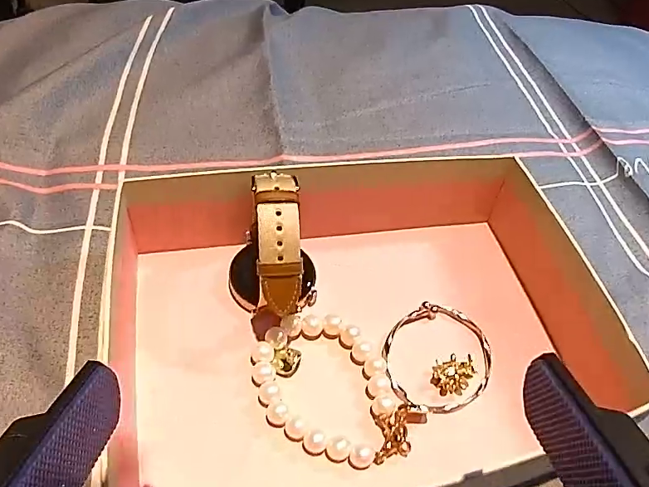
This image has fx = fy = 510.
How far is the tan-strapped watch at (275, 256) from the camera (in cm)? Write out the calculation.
Actual size ~ 5.4 cm
Edges: (266, 307), (290, 175)
Size in the image = sqrt((290 - 266)**2 + (307 - 175)**2) = 134 px
Depth = focal length * actual size / size in the image = 510 * 5.4 / 134 = 20.6 cm
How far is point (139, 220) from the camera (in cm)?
22.8
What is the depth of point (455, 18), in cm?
43.6
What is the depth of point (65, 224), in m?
0.245
